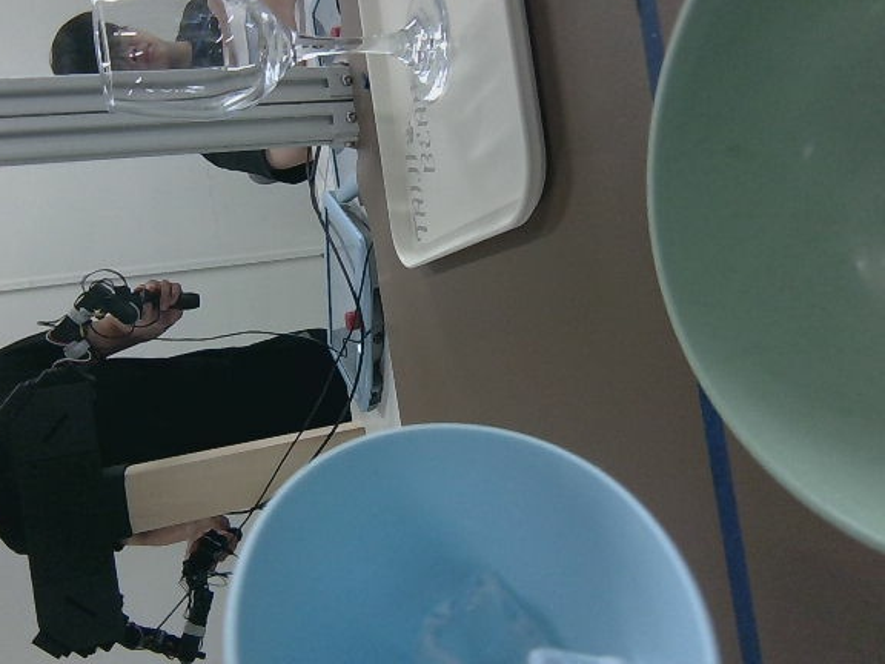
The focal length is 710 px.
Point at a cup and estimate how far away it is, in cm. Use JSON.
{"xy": [469, 540], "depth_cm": 18.3}
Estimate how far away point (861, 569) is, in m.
0.204
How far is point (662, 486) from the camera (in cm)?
28.8
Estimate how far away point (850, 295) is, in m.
0.175
